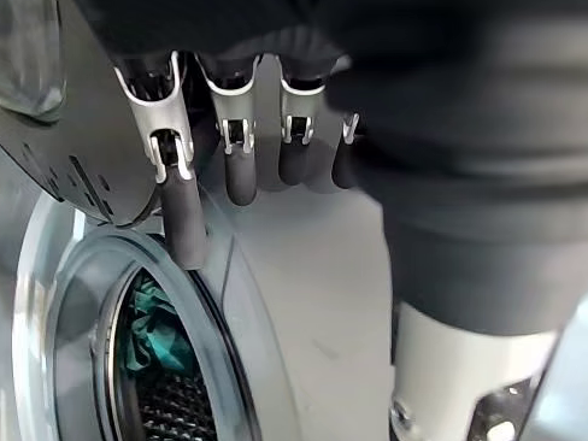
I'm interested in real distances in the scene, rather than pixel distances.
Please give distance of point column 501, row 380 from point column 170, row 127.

0.111 m.

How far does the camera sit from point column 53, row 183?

0.264 m.

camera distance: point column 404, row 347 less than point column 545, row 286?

No.

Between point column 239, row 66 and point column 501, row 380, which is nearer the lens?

Point column 501, row 380.

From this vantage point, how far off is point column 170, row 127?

0.121 m.

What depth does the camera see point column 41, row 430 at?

0.428 m.

